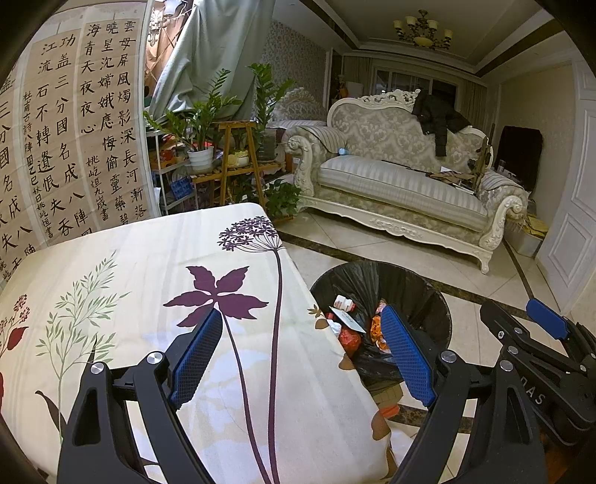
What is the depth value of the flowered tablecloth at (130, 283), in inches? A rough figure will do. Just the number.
11

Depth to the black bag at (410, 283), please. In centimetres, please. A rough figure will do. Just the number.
45

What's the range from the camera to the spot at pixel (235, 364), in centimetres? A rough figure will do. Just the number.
20

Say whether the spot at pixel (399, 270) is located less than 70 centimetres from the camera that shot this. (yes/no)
yes

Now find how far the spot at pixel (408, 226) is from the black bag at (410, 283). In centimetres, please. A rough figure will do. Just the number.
118

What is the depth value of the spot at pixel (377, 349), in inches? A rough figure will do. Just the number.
14

